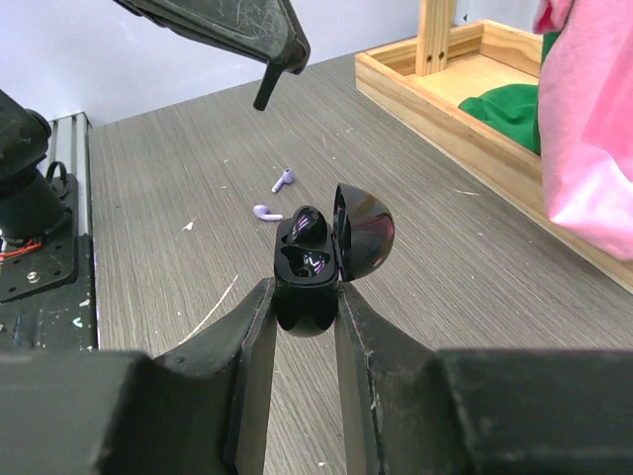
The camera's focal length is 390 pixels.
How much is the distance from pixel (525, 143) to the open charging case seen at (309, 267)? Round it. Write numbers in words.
Thirty-nine centimetres.
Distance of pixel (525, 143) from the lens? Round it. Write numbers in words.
Forty-two centimetres.
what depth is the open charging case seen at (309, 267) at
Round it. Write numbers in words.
Twelve centimetres.
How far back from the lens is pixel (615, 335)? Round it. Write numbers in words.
Twenty-seven centimetres.
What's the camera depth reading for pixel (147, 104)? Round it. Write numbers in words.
Sixty-eight centimetres.
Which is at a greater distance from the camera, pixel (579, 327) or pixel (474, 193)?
Pixel (474, 193).
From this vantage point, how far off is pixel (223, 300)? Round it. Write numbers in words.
Thirty-three centimetres.
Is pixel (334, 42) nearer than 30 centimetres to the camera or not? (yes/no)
No.
